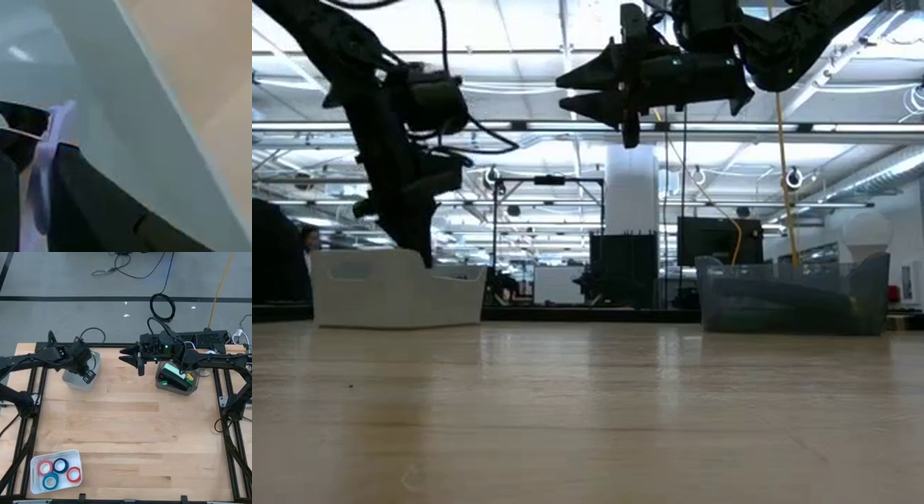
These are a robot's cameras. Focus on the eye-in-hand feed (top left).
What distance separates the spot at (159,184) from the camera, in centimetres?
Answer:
It's about 18.3 cm away.
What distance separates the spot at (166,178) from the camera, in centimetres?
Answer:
It's about 17.3 cm away.
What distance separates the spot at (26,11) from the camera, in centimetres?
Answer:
It's about 17.9 cm away.
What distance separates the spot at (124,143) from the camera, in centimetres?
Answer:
It's about 18.7 cm away.
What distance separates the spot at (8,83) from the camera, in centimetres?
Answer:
It's about 17.9 cm away.
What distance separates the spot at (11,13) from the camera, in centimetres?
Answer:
It's about 17.8 cm away.
